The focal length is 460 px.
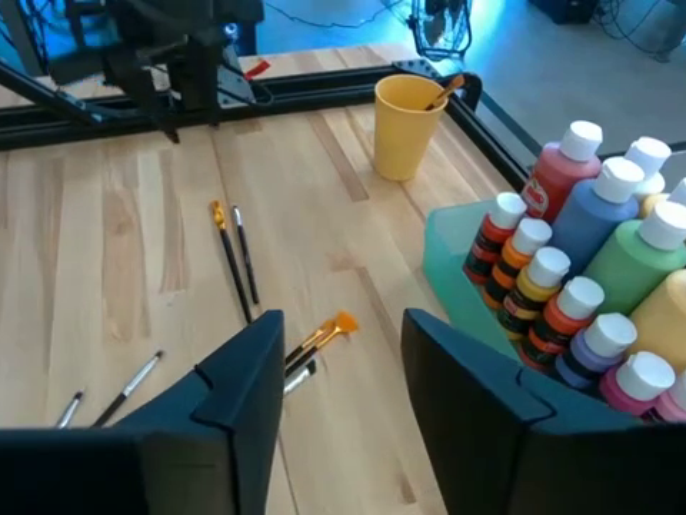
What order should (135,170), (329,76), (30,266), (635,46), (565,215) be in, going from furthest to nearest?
1. (635,46)
2. (329,76)
3. (135,170)
4. (30,266)
5. (565,215)

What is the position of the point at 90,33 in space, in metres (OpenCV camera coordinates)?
(-0.191, -0.170, 0.335)

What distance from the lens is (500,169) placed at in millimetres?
619

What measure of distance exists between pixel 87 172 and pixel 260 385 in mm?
577

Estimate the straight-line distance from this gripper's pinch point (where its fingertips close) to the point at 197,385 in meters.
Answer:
0.048

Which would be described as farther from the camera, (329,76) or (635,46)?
(635,46)

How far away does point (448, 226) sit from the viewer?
464 mm

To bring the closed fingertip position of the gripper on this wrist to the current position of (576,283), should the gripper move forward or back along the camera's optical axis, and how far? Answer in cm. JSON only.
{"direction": "forward", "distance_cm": 25.8}

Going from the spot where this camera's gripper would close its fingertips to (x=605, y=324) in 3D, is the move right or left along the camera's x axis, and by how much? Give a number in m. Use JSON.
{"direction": "right", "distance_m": 0.184}

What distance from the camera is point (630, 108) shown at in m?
2.456

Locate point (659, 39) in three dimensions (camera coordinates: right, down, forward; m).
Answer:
(1.910, -1.319, 2.926)

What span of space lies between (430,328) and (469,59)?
2.930 metres

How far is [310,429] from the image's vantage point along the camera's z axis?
1.224 feet

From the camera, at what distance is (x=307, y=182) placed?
22.55 inches

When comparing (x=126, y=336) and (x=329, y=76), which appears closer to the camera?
(x=126, y=336)

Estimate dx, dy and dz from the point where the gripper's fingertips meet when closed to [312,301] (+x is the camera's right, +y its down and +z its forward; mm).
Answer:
(-33, 25, 347)

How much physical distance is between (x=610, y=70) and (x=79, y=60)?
3088 mm

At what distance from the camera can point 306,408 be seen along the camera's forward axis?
38.4 cm

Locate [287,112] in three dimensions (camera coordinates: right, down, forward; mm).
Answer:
(-81, -210, 669)

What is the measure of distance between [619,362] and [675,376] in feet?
0.113

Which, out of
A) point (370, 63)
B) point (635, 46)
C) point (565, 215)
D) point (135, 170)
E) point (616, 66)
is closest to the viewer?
point (565, 215)

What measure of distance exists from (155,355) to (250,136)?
34.1 cm

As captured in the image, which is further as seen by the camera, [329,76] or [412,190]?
[329,76]

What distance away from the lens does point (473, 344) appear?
89mm

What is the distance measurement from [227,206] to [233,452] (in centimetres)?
49.6

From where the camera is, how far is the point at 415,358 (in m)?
0.100

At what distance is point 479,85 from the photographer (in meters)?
0.717
